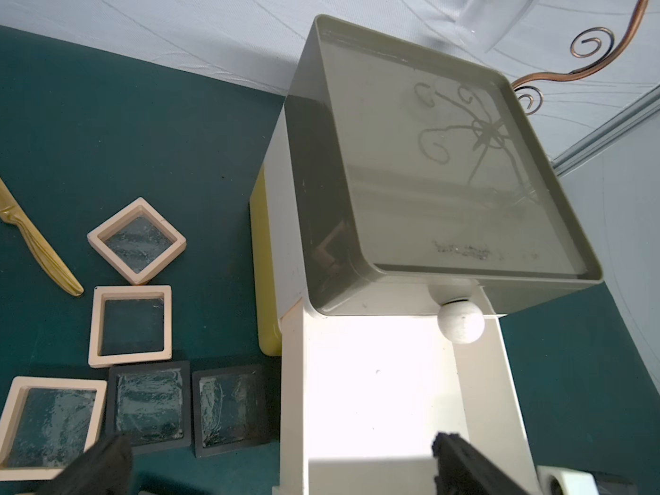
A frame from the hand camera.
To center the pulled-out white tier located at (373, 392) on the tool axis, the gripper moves 0.08 m right and 0.13 m down.
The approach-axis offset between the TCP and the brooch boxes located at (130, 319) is 0.20 m.
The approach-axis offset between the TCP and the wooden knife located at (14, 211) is 0.25 m.
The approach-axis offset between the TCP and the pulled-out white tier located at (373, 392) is 0.15 m.
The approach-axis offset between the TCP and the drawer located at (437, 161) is 0.17 m.
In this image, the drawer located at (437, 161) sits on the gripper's right.
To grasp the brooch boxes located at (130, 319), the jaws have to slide left.
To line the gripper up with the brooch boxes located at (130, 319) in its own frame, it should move 0.15 m left and 0.09 m down.
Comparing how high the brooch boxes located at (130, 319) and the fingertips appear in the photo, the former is higher.
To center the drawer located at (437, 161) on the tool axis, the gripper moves 0.11 m right and 0.06 m up.
